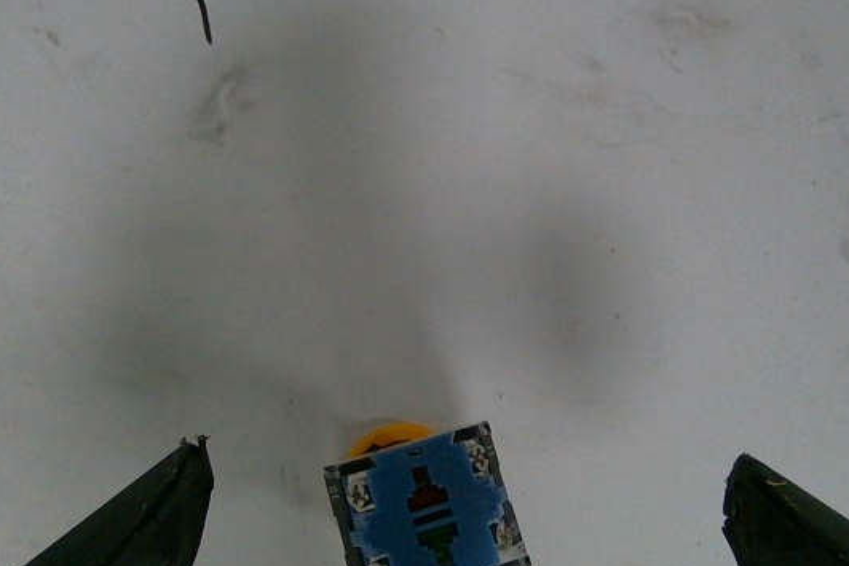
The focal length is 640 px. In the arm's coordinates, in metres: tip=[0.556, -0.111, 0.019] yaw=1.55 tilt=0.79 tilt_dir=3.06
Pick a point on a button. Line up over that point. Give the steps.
Button: pixel (428, 517)
Where the gripper would land: (438, 454)
Offset right in the picture ≈ -0.002 m
Offset up in the picture ≈ -0.012 m
Picture right, in the arm's axes = (cos(yaw), sin(yaw)) = (cos(1.55), sin(1.55)) = (0.021, 1.000)
Picture up, in the arm's axes = (-sin(yaw), cos(yaw)) = (-1.000, 0.021)
Move = offset right * picture right + offset up * picture up = -0.002 * (0.021, 1.000) + (-0.012) * (-1.000, 0.021) = (0.012, -0.002) m
Target = tip + move = (0.556, -0.111) + (0.012, -0.002) = (0.568, -0.113) m
Distance to move = sqrt(0.012^2 + (-0.002)^2) = 0.012 m
Lined up before the move (within 0.02 m)? 0.012 < 0.02, so yes
